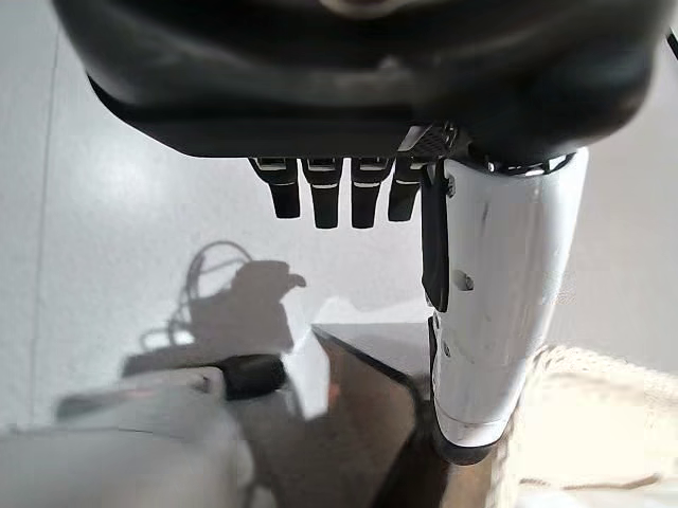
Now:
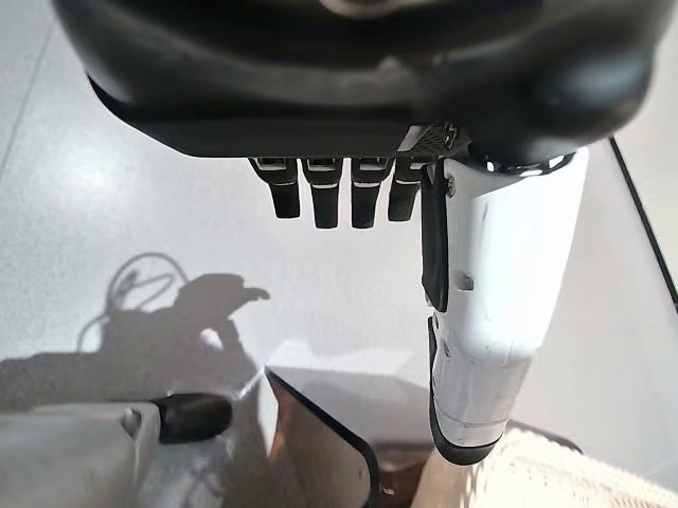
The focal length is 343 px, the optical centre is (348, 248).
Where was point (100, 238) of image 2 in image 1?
[143, 225]
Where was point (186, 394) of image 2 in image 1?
[244, 355]
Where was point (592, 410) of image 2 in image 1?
[658, 337]
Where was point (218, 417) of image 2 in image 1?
[275, 373]
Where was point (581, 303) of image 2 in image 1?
[639, 227]
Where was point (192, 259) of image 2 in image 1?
[228, 234]
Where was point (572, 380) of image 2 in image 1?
[633, 309]
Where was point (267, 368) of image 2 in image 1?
[314, 326]
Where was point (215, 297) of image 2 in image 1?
[255, 267]
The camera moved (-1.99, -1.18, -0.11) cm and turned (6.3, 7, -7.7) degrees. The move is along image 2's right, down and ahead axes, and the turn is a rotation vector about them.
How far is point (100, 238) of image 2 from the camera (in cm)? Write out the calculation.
Same point in image 1: (143, 225)
Lens distortion: small
With the camera's turn undone = (143, 225) rotated by (-6.3, -7, 7.7) degrees = (86, 230)
Parallax in x = 86 - 100 = -14 px
Pixels from centre = 86 - 348 = -262 px
Depth = (focal length × move right - pixels from centre × move ahead) / parallax = (343 × (-1.99) - (-262) × (-0.11)) / (-14) = (-682.57 - 28.82) / (-14) = -711.39 / (-14) = 50.8 cm
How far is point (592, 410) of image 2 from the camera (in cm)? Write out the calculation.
Same point in image 1: (658, 337)
Lens distortion: small
With the camera's turn undone = (658, 337) rotated by (-6.3, -7, 7.7) degrees = (584, 404)
Parallax in x = 584 - 592 = -8 px, too small to triangulate
Depth by eye ≈ 83.3 cm
